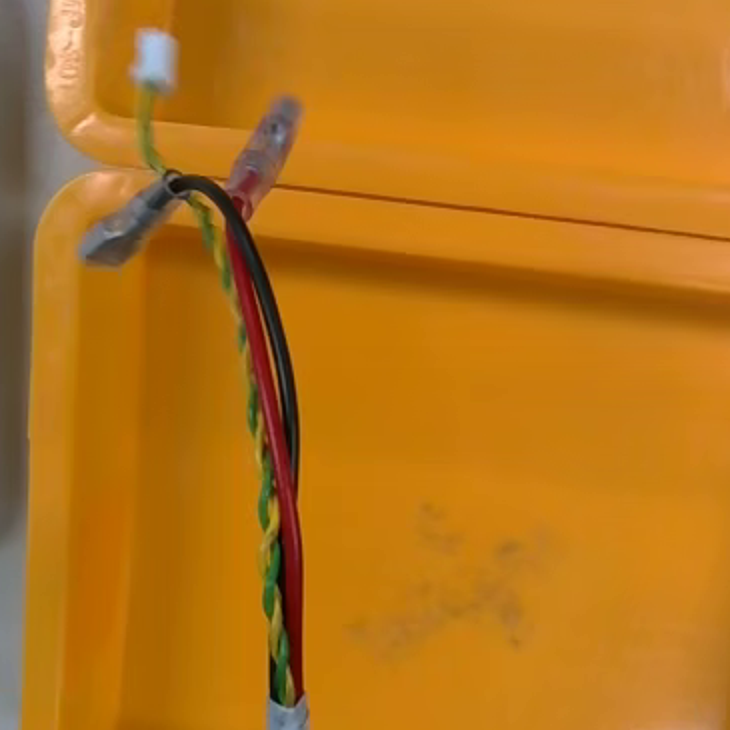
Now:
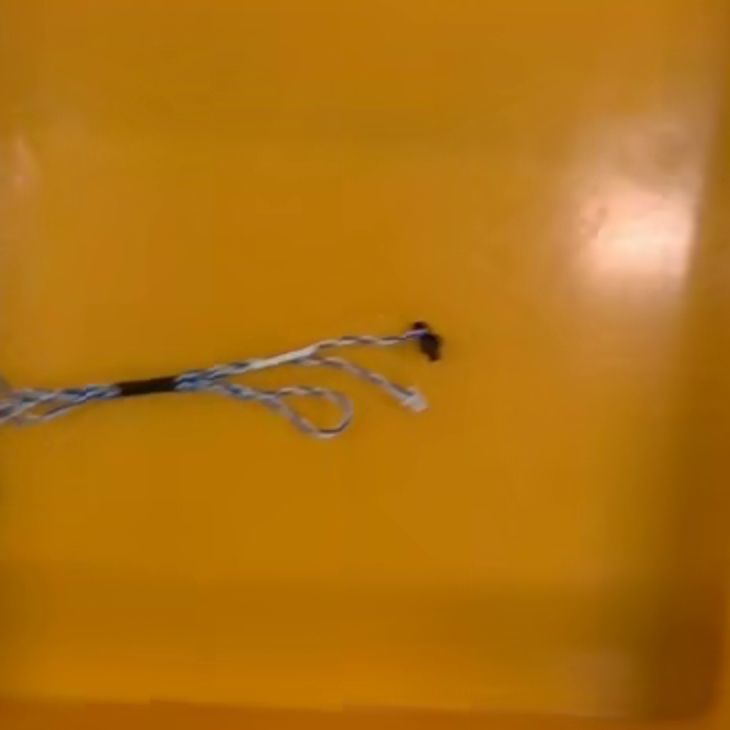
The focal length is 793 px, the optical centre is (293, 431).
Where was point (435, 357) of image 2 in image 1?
out of view
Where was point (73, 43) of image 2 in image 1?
out of view
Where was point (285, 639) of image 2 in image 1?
[530, 84]
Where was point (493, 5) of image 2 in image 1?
out of view
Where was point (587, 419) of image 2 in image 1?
out of view
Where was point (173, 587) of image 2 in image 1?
[428, 23]
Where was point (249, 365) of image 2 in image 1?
out of view
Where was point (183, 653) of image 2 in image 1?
[430, 93]
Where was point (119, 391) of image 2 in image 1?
out of view
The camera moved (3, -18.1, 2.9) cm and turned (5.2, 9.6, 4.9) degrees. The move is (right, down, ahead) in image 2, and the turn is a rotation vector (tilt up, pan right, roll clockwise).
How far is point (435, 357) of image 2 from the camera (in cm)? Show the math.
In image 1: out of view, so can't triangulate
Estimated depth ≈ 26.7 cm
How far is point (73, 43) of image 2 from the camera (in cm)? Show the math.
In image 1: out of view, so can't triangulate
Estimated depth ≈ 25.0 cm
